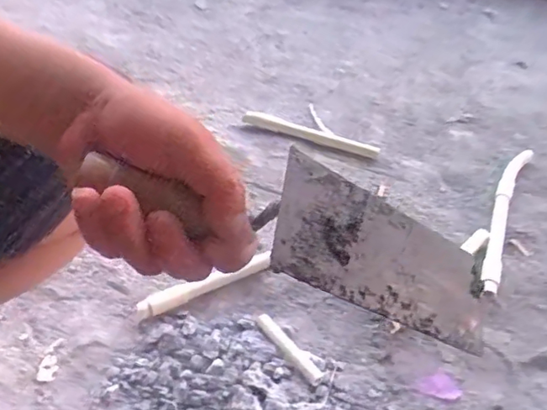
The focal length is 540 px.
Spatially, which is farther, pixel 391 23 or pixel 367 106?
pixel 391 23

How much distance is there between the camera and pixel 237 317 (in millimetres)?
685

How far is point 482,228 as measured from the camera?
2.627ft

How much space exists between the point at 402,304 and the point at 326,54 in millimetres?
951

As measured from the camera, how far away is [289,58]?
1169 millimetres

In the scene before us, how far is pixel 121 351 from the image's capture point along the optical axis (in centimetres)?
64.5

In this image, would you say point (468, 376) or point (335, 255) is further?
point (468, 376)

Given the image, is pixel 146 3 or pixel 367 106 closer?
pixel 367 106

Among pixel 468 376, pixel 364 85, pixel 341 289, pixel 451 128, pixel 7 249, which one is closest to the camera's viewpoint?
pixel 341 289

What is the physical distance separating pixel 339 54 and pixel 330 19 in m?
0.146

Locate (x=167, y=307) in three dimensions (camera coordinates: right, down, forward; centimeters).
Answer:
(-13.2, 12.8, 67.7)

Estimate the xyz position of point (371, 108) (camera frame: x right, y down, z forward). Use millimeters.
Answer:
(186, -182, 1032)

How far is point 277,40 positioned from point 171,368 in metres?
0.805

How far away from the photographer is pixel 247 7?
52.72 inches

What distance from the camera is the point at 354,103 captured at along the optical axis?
1041 millimetres

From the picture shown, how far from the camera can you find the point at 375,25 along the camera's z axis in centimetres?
122.6

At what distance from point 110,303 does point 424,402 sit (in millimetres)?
401

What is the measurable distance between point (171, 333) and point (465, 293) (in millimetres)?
418

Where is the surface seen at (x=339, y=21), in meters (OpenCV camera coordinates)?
(0.152, -0.425, 1.262)

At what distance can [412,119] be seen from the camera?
3.268 feet

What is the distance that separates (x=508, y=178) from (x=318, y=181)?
0.665m

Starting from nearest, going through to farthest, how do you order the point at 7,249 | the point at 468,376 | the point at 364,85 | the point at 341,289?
the point at 341,289 → the point at 7,249 → the point at 468,376 → the point at 364,85

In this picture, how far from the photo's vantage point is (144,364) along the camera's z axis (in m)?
0.633
